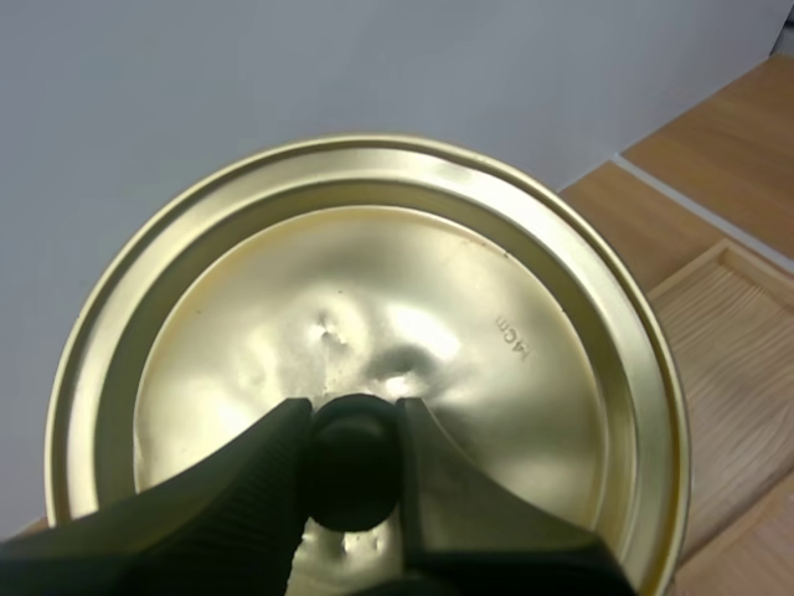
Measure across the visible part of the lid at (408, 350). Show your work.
Actual span ≈ 16.5 cm
Endpoints: (82, 311), (678, 383)
Span in the image = sqrt((678 - 82)^2 + (383 - 311)^2) = 600 px
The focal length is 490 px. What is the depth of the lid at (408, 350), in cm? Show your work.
Depth = focal length * actual span / span in the image = 490 * 16.5 / 600 = 13.5 cm
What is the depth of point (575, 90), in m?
0.419
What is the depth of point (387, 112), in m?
0.323
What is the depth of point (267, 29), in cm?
24.5
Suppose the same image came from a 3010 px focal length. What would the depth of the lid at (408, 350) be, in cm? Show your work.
Depth = focal length * actual span / span in the image = 3010 * 16.5 / 600 = 82.8 cm
